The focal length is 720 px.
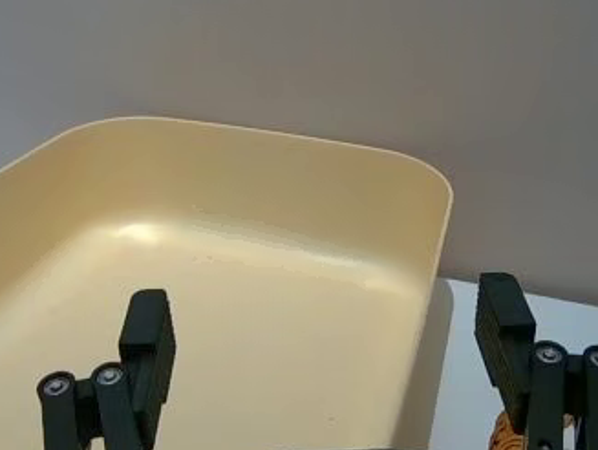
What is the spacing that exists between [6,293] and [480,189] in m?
0.279

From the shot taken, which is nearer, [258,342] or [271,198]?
[258,342]

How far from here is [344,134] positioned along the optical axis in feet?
1.416

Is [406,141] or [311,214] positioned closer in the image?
[406,141]

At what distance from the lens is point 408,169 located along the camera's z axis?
16.25 inches

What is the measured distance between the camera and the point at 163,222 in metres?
0.484

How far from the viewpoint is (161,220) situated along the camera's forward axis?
0.484 meters

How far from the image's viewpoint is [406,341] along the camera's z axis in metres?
0.396

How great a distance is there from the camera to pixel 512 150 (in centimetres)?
40.0

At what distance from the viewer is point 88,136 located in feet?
1.499

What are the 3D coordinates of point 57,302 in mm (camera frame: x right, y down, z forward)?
(-141, 45, 429)

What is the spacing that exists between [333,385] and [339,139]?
144mm

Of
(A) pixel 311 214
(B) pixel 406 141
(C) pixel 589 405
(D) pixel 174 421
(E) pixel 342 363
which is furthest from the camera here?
(A) pixel 311 214

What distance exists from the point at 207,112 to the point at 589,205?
236 millimetres

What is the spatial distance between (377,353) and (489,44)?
0.574 ft

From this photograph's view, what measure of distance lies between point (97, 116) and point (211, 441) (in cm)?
24.1

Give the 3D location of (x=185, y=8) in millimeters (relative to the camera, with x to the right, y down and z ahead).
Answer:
(-68, -129, 420)

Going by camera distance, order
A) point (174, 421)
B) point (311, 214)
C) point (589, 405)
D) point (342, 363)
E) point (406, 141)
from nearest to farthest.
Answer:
1. point (589, 405)
2. point (174, 421)
3. point (342, 363)
4. point (406, 141)
5. point (311, 214)

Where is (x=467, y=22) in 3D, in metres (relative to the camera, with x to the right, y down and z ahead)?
(0.088, -0.106, 0.369)

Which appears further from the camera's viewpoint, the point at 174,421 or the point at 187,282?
the point at 187,282

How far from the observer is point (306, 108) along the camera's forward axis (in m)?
0.431

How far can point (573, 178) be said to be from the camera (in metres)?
0.397
